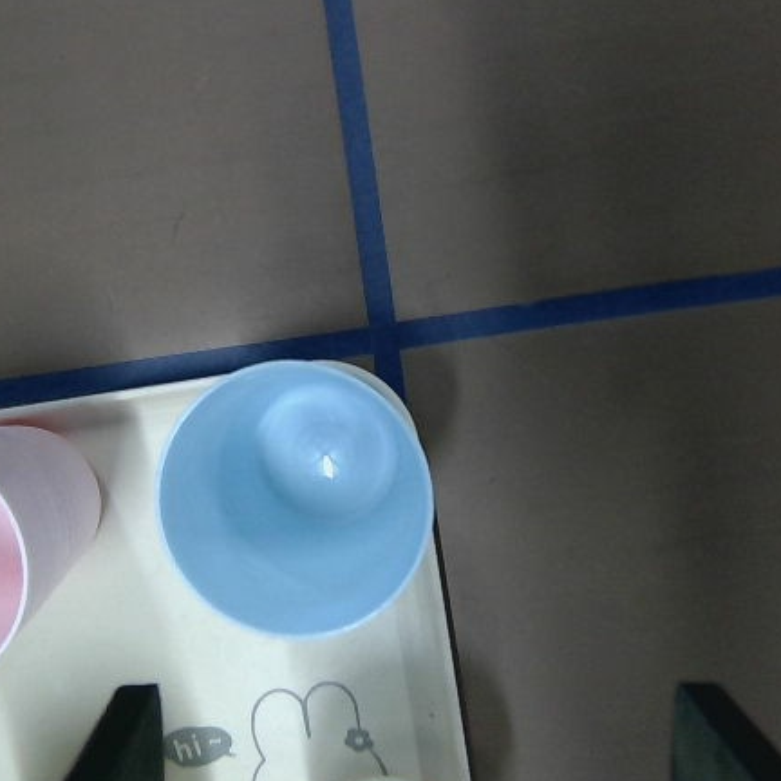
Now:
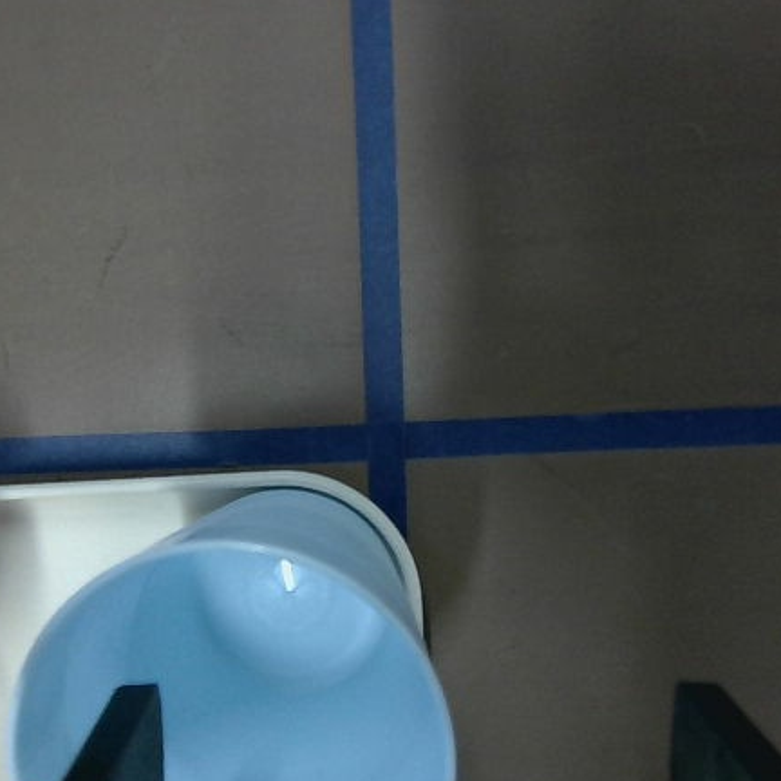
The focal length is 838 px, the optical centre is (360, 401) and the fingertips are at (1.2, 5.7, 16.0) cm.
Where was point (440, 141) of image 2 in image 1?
[399, 118]
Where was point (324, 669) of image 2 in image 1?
[358, 504]
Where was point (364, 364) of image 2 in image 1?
[362, 283]
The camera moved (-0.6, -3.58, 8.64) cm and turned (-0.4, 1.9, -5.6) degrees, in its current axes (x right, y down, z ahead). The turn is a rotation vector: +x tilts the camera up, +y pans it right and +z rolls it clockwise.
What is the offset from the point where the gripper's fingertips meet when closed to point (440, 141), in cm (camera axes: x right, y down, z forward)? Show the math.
Match in image 1: (399, 118)
Lens distortion: small
Without the rotation = (399, 118) rotated by (0.4, -1.9, 5.6) degrees = (399, 116)
Parallax in x = 399 - 440 = -41 px
Pixels from centre = 399 - 360 = 39 px
Depth = (focal length * move right - pixels from centre * move ahead) / parallax = (838 * (-0.6) - 39 * 8.64) / (-41) = (-502.8 - 336.96) / (-41) = -839.76 / (-41) = 20.5 cm
Right of the camera = (x - centre x) * depth / focal length = (440 - 360) * 20.5 / 838 = 2.0 cm
Down from the camera = (y - centre y) * depth / focal length = (141 - 401) * 20.5 / 838 = -6.4 cm
Offset = (right, down, depth) - fingertips = (2.0, -6.4, 20.5) - (1.2, 5.7, 16.0) = (0.8, -12.1, 4.5) cm
Between the fingers? no
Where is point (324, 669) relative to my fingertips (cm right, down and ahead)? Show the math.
Match in image 1: (358, 504)
Lens distortion: small
Without the rotation = (358, 504) rotated by (0.4, -1.9, 5.6) degrees = (320, 496)
Parallax in y = 496 - 669 = -173 px
Pixels from centre = 496 - 401 = 95 px
Depth = (focal length * move down - pixels from centre * move ahead) / parallax = (838 * (-3.58) - 95 * 8.64) / (-173) = (-3000.04 - 820.8) / (-173) = -3820.84 / (-173) = 22.1 cm
Right of the camera = (x - centre x) * depth / focal length = (324 - 360) * 22.1 / 838 = -0.9 cm
Down from the camera = (y - centre y) * depth / focal length = (669 - 401) * 22.1 / 838 = 7.1 cm
Offset = (right, down, depth) - fingertips = (-0.9, 7.1, 22.1) - (1.2, 5.7, 16.0) = (-2.1, 1.4, 6.1) cm
Between the fingers? no
